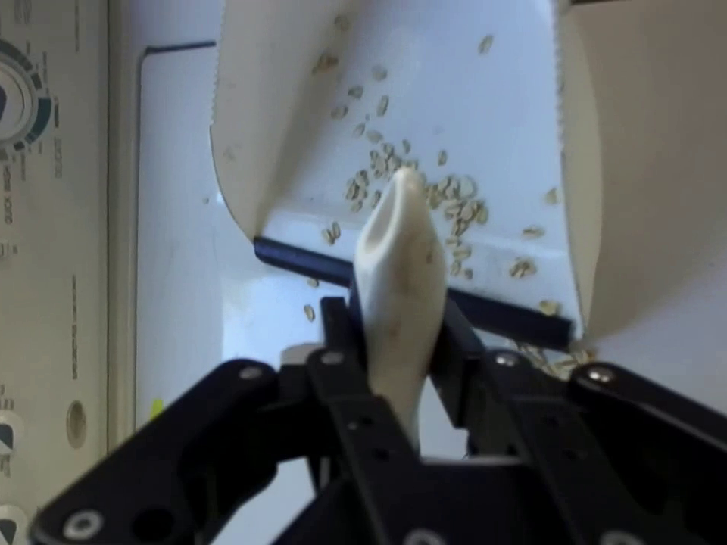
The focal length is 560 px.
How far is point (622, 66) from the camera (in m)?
0.224
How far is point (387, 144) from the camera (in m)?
0.294
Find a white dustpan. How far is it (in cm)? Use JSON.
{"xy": [470, 61], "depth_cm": 26.1}
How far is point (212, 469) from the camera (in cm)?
10.2
